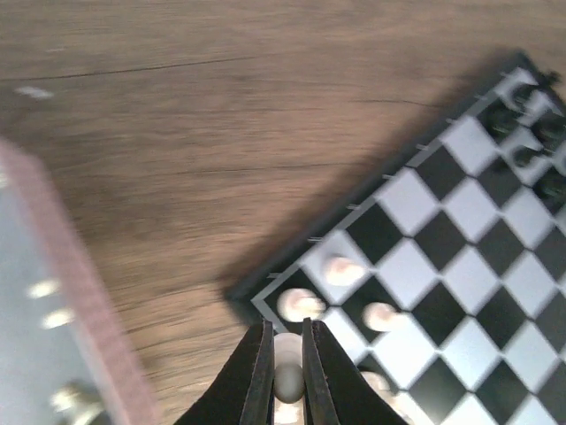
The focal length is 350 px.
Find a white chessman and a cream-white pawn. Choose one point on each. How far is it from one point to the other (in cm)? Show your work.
White chessman: pixel (342, 272), depth ≈ 20.0 cm
Cream-white pawn: pixel (297, 303), depth ≈ 17.1 cm
Difference in the image plane ≈ 2.9 cm
Depth difference = 20.0 - 17.1 = 2.9 cm
Straight-line distance = √(difference in the image plane² + depth difference²) = √(2.9² + 2.9²) = 4.1 cm
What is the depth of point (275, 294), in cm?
19.2
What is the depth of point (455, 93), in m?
0.259
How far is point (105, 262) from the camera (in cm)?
19.2
